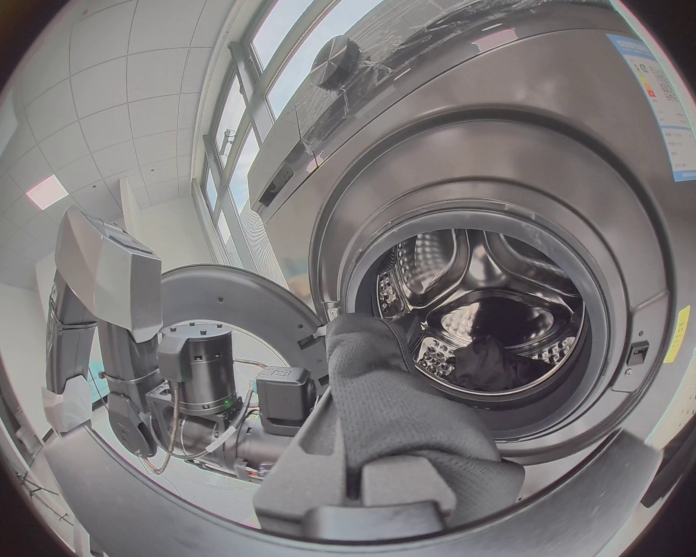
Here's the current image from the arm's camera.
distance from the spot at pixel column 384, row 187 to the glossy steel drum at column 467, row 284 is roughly 14.0 inches
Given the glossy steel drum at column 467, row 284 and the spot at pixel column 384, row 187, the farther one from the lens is the glossy steel drum at column 467, row 284.
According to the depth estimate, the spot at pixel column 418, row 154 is 5.4 inches from the camera.
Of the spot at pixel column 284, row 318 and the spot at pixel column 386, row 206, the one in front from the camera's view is the spot at pixel column 386, row 206.
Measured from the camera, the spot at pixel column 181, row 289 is 9.4 inches away.
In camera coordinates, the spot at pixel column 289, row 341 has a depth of 11.2 inches.
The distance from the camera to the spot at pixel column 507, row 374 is 10.6 inches.
